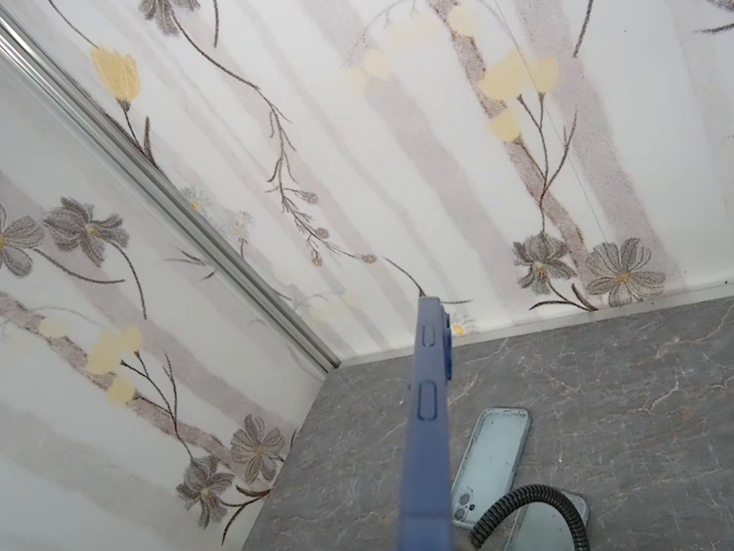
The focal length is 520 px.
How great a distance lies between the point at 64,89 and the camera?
2.682 feet

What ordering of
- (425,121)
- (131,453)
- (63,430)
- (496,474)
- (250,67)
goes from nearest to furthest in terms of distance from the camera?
(496,474)
(425,121)
(250,67)
(63,430)
(131,453)

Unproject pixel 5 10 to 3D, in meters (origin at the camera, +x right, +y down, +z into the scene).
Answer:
(-0.475, -0.329, 0.779)

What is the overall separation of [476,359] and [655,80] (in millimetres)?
425

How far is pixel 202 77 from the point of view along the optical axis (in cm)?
73.9

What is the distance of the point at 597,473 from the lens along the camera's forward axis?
0.53 m

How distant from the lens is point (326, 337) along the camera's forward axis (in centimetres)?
103.0

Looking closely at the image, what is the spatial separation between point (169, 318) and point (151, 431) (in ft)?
0.54

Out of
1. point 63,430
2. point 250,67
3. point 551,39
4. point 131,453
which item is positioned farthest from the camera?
point 131,453

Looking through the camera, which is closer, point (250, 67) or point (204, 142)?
point (250, 67)

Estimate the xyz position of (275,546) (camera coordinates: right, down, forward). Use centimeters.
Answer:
(-13.0, 37.8, 78.4)

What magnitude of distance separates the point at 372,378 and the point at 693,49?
0.65m

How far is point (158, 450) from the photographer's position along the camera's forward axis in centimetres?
83.0

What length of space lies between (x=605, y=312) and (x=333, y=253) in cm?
42.7

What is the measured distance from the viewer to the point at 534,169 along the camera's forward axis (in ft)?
2.07

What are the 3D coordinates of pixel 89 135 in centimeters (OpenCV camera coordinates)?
(-40.1, -19.1, 83.6)

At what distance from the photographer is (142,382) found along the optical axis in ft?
2.74

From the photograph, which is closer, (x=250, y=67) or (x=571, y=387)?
(x=571, y=387)

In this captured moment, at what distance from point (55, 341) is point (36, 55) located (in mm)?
373

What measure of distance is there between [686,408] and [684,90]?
1.008 feet

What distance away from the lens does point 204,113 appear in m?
0.78

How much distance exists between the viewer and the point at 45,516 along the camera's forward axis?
0.72 meters

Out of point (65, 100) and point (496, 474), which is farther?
point (65, 100)
